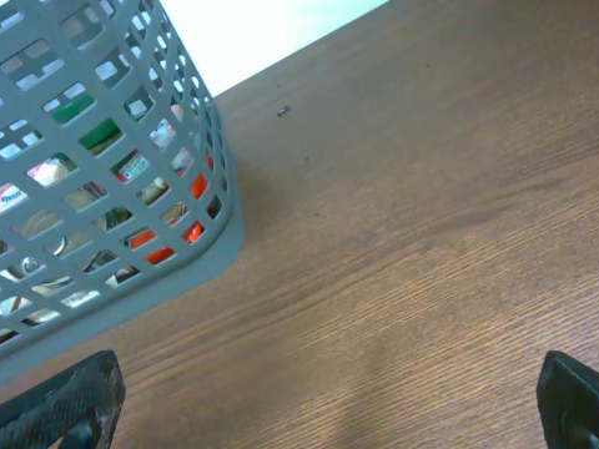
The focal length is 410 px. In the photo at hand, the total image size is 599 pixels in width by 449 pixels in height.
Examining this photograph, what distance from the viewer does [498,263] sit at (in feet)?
0.776

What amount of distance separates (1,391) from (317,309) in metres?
0.298

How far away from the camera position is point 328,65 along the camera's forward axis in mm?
507

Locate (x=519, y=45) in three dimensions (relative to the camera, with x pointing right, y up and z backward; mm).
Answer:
(209, 170, -365)

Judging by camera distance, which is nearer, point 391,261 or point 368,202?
point 391,261

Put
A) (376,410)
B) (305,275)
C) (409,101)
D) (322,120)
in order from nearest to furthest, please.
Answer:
1. (376,410)
2. (305,275)
3. (409,101)
4. (322,120)

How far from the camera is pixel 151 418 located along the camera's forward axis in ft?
0.917

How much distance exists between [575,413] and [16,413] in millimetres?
101

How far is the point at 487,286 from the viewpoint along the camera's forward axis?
23.1 cm

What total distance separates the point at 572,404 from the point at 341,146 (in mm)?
327

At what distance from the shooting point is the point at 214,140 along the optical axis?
1.187ft

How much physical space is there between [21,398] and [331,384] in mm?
188

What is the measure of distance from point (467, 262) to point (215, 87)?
1.538 feet

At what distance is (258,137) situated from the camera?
46.3 centimetres

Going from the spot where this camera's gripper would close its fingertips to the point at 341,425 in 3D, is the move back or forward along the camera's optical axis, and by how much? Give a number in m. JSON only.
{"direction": "forward", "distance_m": 0.125}

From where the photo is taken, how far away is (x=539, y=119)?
29.6cm

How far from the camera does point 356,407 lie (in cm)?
22.2

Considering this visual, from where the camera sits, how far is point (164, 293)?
1.142ft

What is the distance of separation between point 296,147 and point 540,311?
27.7 cm

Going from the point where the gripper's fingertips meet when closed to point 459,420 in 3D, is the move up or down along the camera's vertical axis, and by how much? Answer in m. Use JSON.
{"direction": "down", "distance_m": 0.063}

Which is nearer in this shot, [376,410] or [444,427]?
[444,427]

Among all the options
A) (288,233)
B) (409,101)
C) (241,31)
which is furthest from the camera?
(241,31)

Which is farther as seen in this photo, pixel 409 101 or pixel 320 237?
pixel 409 101

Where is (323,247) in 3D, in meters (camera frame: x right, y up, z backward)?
(0.019, -0.018, -0.310)

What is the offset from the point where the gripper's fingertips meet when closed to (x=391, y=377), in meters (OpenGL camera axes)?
(0.044, -0.051, -0.129)

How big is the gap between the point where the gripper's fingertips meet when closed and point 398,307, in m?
0.164

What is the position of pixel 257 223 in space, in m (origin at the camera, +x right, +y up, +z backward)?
(-0.036, 0.001, -0.365)
